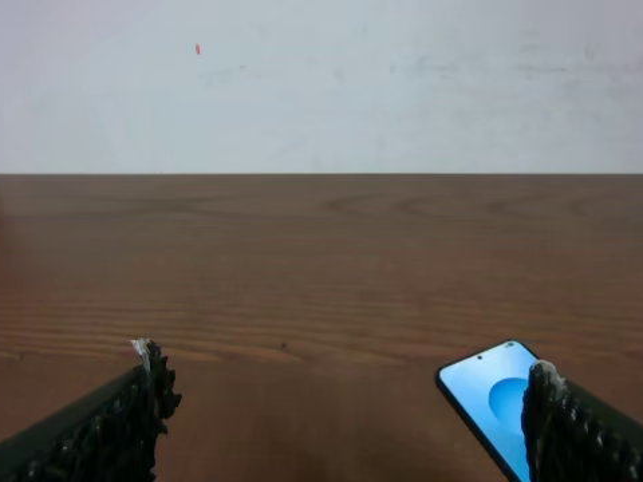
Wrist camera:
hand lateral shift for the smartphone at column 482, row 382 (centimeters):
right: 9.0
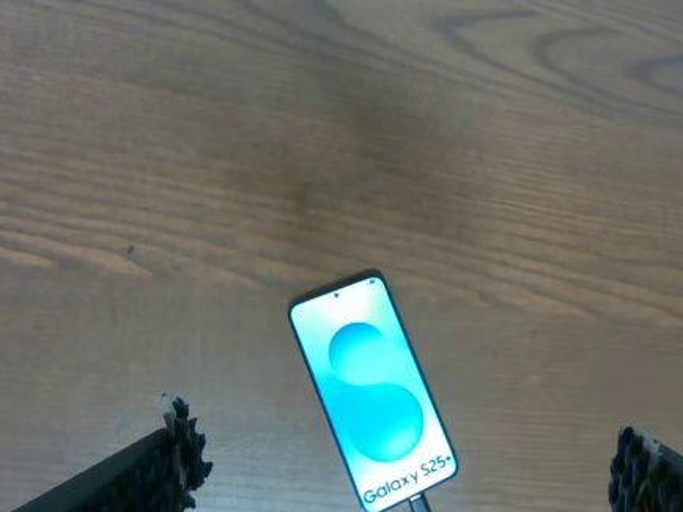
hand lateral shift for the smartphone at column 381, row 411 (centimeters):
left: 1.9
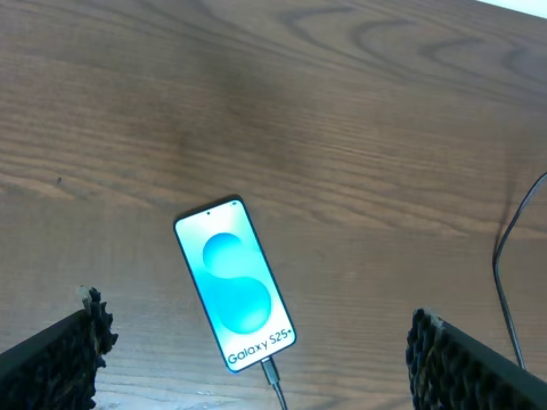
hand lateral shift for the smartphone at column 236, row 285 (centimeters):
left: 2.3
